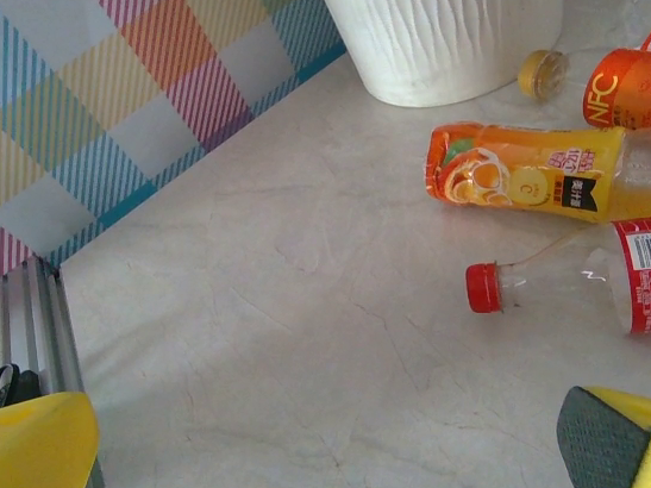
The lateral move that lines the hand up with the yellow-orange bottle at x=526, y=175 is 5.3 inches to the right.
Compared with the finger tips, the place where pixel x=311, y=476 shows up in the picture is lower.
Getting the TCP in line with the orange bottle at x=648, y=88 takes 8.5 inches to the right and 1.0 inches up.
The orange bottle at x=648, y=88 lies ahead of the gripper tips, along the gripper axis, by 10.0 inches.
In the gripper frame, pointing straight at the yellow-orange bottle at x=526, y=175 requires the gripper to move down.
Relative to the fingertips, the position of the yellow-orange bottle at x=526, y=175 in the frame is higher.
